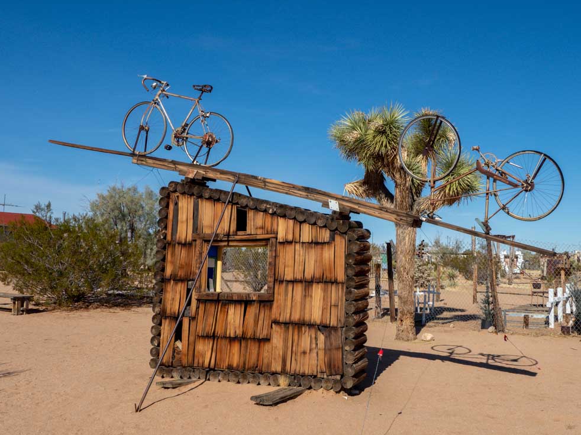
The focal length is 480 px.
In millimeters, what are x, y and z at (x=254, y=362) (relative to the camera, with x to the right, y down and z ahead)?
(-584, 2331, 7721)

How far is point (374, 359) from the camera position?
9857mm

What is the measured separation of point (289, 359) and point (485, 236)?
3474mm

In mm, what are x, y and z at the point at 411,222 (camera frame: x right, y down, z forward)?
(1853, 77, 7361)

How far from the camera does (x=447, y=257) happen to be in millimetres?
35400

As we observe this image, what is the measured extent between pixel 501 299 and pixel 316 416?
17.6 meters

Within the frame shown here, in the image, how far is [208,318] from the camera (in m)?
8.08

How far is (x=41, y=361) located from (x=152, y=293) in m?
11.3

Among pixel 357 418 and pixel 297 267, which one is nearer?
pixel 357 418

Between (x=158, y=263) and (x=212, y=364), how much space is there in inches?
80.3

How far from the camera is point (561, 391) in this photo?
25.0 feet

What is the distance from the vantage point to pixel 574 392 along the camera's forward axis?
7564 mm

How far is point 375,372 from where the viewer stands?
8.19 meters

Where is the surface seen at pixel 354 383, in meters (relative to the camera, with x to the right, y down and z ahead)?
(0.95, 2.47, 7.14)

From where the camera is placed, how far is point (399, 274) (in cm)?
1237

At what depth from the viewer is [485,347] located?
1117 centimetres

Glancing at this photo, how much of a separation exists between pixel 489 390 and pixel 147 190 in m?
27.5

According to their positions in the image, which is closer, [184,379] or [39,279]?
[184,379]

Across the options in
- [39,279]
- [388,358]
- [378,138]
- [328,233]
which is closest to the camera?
[328,233]

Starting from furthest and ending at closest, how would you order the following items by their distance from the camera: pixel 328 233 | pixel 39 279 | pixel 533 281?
pixel 533 281 → pixel 39 279 → pixel 328 233

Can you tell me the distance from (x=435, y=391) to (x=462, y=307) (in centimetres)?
1277

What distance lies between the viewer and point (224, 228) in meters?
8.24

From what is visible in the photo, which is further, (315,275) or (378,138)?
(378,138)
